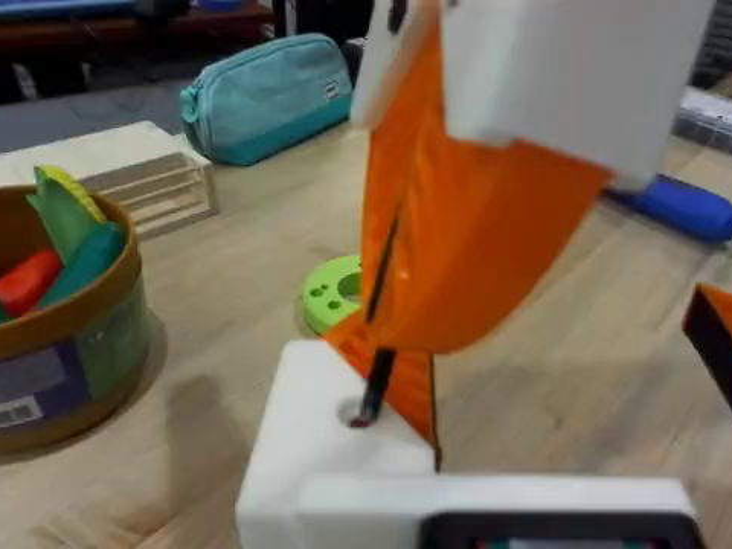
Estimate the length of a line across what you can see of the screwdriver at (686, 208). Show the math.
Actual size ≈ 4.6 cm
Endpoints: (677, 230), (696, 187)
Size in the image = √((696 - 677)² + (230 - 187)²) = 47 px
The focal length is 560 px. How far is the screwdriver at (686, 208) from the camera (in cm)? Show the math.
Depth = focal length · actual size / size in the image = 560 · 4.6 / 47 = 54.8 cm
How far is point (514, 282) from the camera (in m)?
0.118
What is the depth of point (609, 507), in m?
0.093
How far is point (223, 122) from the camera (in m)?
0.556
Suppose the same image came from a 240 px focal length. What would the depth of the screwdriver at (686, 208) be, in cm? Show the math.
Depth = focal length · actual size / size in the image = 240 · 4.6 / 47 = 23.5 cm
